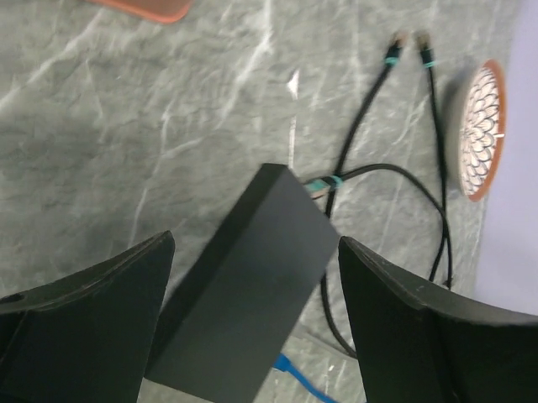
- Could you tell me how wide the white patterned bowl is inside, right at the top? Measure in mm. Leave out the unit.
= 197
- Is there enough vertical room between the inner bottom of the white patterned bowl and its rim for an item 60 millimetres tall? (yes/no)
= No
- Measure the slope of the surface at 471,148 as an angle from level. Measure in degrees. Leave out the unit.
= 6
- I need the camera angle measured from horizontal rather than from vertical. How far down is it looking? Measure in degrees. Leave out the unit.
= 47
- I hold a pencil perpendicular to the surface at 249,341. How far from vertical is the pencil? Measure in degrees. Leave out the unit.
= 0
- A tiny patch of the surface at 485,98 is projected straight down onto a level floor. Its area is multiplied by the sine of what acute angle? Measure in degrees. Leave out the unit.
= 63
